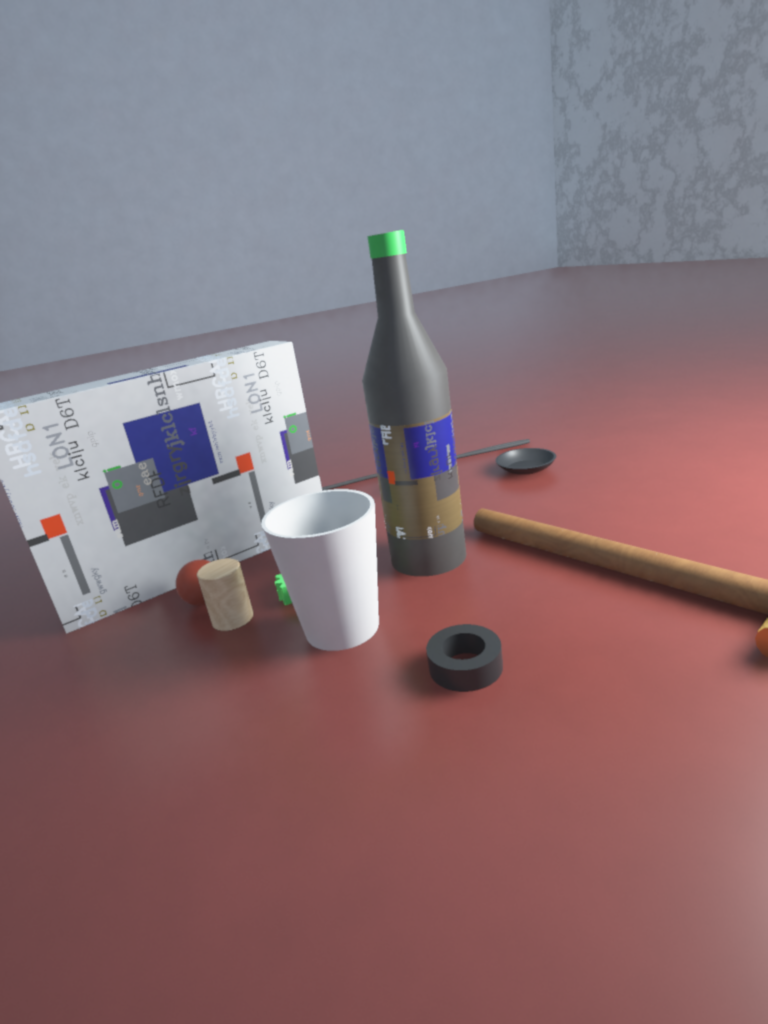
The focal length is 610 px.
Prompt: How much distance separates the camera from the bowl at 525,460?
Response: 81.3 centimetres

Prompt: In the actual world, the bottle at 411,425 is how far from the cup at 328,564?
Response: 14.8 centimetres

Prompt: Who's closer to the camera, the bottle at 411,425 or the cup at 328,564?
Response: The cup

